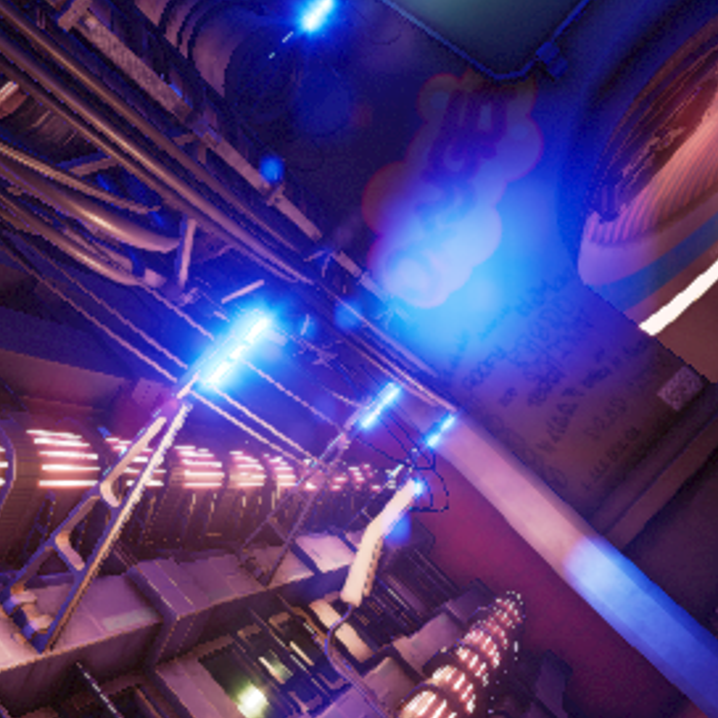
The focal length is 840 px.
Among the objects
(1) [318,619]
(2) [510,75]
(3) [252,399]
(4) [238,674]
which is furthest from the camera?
(2) [510,75]

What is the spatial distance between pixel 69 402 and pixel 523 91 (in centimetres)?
1514

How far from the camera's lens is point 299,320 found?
15815 mm

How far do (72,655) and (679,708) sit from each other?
1823 cm

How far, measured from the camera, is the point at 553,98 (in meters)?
22.4

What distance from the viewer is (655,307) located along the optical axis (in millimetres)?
44170

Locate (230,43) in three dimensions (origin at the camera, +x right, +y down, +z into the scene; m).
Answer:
(-3.15, -7.71, 20.10)

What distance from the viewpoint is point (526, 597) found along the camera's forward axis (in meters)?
22.7

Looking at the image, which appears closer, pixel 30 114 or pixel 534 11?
pixel 30 114

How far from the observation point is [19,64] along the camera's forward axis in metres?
5.88

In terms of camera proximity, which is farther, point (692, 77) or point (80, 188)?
point (692, 77)

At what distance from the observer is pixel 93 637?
7.58 m

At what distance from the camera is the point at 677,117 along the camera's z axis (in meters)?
29.2

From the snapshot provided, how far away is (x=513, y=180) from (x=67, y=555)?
58.7ft

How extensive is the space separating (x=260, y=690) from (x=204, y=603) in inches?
76.9

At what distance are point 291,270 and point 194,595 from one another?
379cm

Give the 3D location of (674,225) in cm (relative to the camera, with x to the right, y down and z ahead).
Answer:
(1703, -736, 4635)

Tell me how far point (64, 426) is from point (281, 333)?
17.9ft

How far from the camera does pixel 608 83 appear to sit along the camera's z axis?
952 inches

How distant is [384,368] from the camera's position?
15.1 meters

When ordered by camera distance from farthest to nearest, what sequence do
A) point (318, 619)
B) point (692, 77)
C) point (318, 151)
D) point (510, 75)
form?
point (692, 77) → point (318, 151) → point (510, 75) → point (318, 619)

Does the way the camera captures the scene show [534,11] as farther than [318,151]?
No

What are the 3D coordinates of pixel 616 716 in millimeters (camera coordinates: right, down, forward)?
(6369, 8866, 21816)
